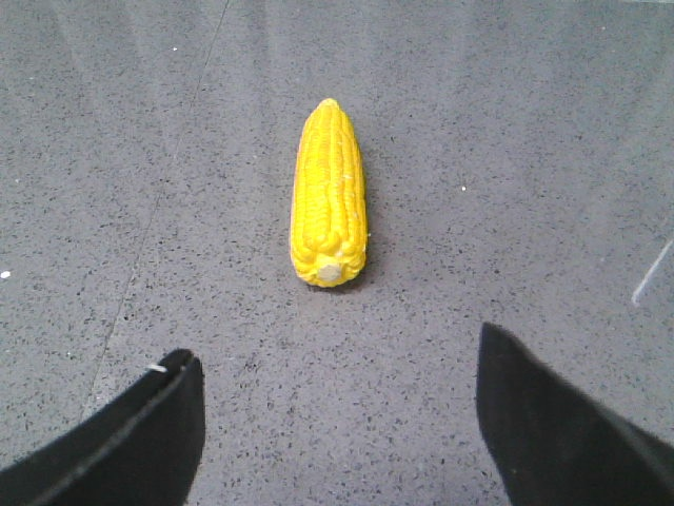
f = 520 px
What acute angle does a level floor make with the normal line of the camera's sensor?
About 50°
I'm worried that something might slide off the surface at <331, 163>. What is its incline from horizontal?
About 5°
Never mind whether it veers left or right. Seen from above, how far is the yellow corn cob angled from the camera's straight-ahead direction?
About 3°
